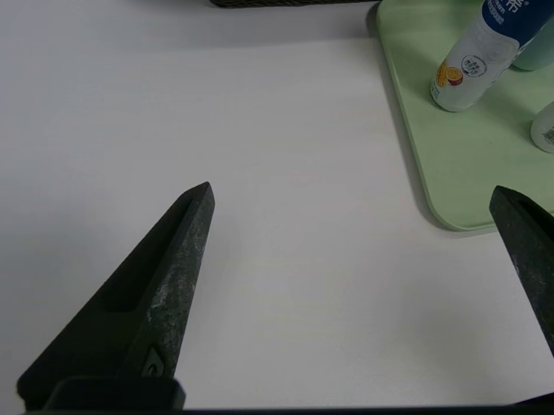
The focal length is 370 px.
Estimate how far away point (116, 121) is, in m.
0.323
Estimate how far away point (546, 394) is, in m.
0.301
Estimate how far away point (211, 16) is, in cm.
37.3
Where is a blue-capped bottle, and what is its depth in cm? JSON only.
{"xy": [508, 22], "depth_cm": 26.9}
